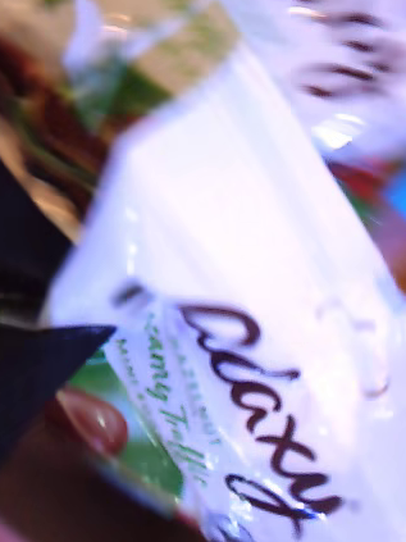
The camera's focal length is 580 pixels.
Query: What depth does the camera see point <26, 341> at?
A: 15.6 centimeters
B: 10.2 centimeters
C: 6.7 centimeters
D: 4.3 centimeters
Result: B
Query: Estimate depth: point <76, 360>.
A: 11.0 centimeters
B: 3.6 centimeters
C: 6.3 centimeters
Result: A
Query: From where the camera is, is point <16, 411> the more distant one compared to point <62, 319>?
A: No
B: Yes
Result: A
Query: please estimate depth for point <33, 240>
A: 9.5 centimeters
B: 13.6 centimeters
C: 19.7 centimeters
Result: A
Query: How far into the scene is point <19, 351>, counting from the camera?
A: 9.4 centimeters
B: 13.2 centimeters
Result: A
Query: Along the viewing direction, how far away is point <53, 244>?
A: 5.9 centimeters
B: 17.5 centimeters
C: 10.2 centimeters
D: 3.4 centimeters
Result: C
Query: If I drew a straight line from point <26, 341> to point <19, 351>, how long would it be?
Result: 0.8 centimeters
